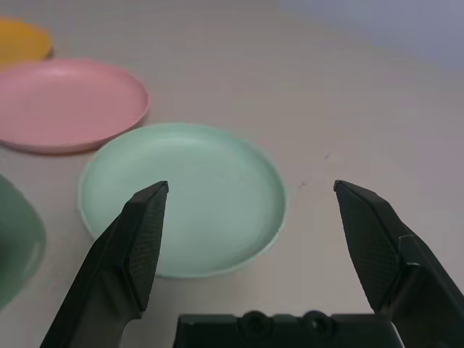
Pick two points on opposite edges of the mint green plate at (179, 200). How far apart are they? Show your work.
Actual span ≈ 17.9 cm
Edges: (79, 200), (285, 200)
Span in pixels = 285 − 79 = 206 px
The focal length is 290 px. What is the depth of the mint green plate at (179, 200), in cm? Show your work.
Depth = focal length × actual span / span in pixels = 290 × 17.9 / 206 = 25.2 cm
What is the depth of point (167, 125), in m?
0.310
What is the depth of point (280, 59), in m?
0.502
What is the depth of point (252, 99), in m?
0.404
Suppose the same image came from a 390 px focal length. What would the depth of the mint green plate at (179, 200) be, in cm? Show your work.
Depth = focal length × actual span / span in pixels = 390 × 17.9 / 206 = 33.9 cm
